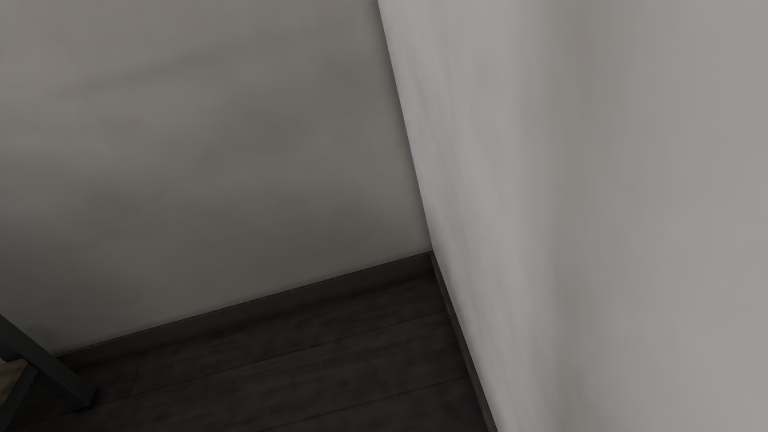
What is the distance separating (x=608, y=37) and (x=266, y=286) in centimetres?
120.7

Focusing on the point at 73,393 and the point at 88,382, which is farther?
the point at 88,382

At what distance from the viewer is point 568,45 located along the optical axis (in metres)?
0.16

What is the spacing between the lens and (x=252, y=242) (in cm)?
113.5

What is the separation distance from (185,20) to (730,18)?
35.44 inches

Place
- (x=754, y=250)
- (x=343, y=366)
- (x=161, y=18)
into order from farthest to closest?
(x=343, y=366) > (x=161, y=18) > (x=754, y=250)

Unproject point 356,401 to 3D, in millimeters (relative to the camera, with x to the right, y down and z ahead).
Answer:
(-66, 445, 1026)

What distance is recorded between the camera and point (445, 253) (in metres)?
0.89

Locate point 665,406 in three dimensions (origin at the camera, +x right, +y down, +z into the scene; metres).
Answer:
(0.105, 0.071, 0.160)

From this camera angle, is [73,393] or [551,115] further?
[73,393]

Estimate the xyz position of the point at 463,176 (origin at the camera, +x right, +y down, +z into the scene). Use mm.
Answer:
(82, -41, 440)

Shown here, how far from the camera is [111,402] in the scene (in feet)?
3.91

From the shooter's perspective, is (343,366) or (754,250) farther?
(343,366)

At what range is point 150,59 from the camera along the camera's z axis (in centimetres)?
83.3

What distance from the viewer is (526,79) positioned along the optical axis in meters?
0.20

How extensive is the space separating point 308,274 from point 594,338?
1.08m

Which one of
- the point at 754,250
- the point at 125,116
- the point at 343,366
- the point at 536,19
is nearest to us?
the point at 754,250

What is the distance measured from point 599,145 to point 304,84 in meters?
0.83

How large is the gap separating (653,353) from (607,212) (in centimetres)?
5.4

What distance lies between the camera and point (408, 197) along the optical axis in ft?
3.68

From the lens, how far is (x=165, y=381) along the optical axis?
3.953 ft

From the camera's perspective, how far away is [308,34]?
0.85m

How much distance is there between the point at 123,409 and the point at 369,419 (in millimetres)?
701
